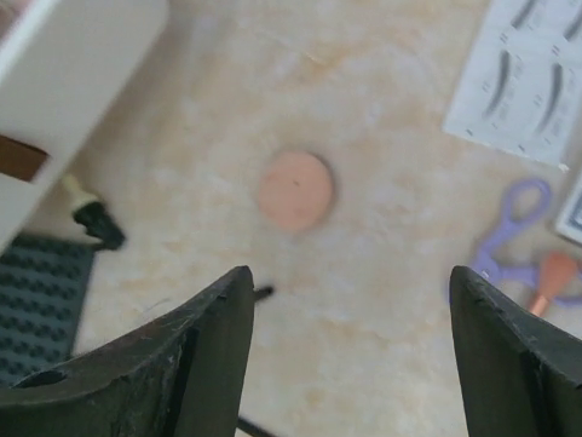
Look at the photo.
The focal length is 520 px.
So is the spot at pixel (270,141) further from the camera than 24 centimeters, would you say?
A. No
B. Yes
B
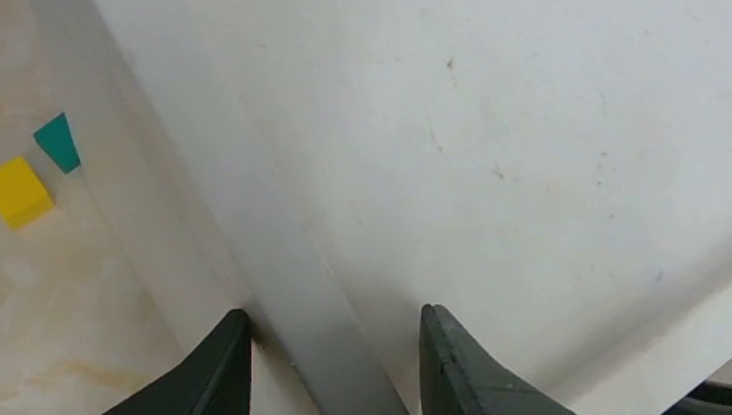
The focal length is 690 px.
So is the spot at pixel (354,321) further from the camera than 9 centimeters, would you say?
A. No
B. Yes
B
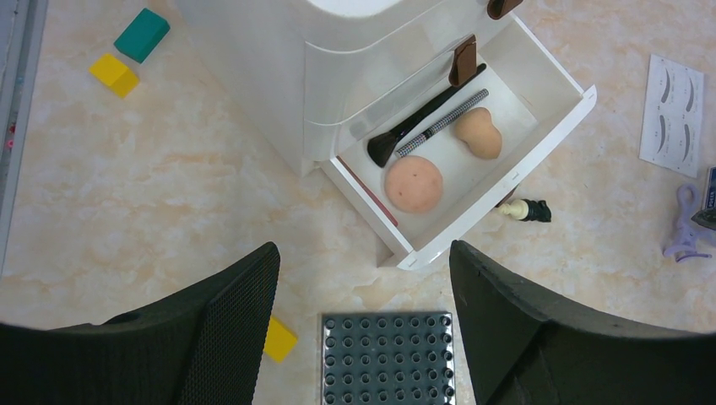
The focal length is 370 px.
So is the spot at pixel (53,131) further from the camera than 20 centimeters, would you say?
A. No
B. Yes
B
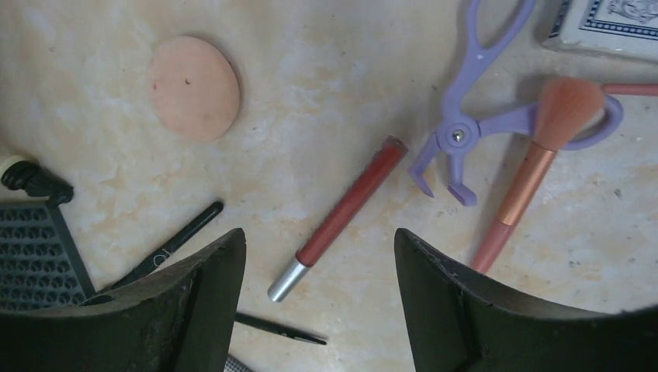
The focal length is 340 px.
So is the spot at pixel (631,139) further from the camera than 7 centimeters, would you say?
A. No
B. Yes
B
